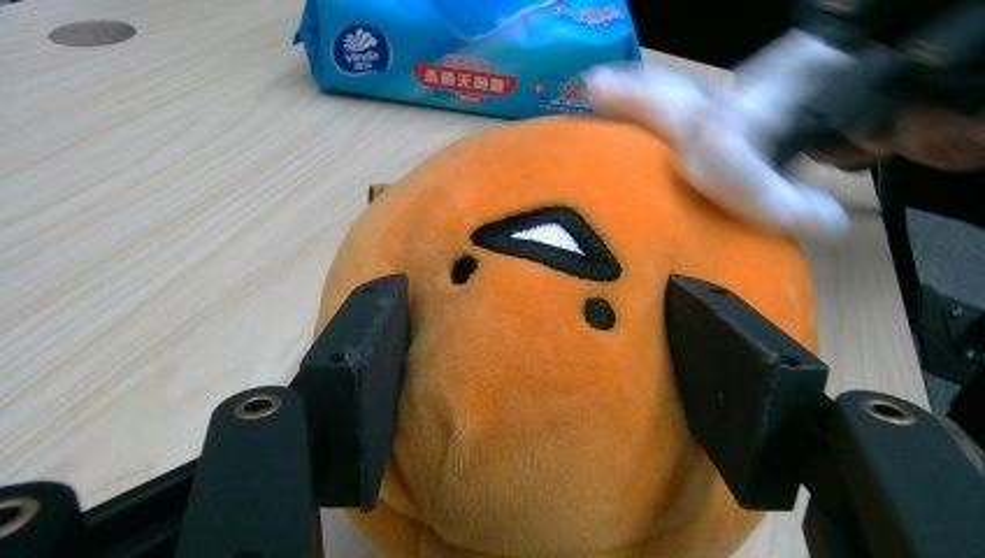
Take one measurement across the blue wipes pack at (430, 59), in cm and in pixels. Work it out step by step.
Real size ≈ 19.6 cm
Edge pixels: (310, 59), (640, 59)
Apparent size = 640 − 310 = 330 px
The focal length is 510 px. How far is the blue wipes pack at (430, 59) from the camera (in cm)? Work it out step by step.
Depth = focal length × real size ÷ apparent size = 510 × 19.6 ÷ 330 = 30.3 cm
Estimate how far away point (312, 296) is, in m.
0.201
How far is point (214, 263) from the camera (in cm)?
20.7
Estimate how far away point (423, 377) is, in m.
0.086
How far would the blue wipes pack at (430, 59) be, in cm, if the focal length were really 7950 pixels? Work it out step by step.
Depth = focal length × real size ÷ apparent size = 7950 × 19.6 ÷ 330 = 472.2 cm
